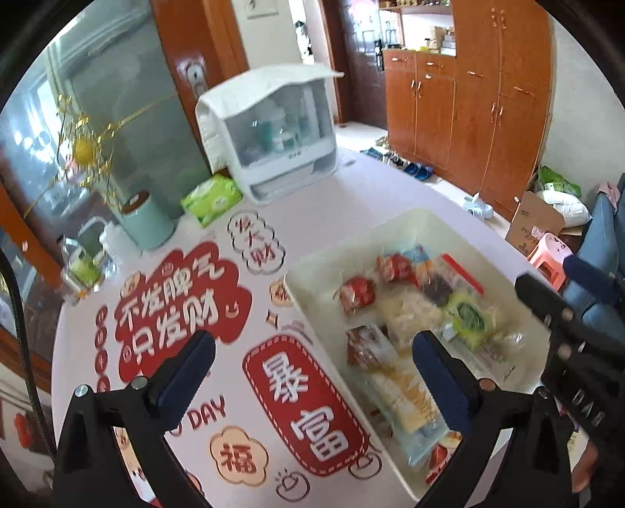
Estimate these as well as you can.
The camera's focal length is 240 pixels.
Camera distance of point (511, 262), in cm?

32 centimeters.

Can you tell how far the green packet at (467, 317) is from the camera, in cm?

23 centimeters.

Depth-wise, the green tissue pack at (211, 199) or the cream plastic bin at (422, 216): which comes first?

The cream plastic bin.

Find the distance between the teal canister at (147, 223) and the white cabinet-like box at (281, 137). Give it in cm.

36 centimeters.

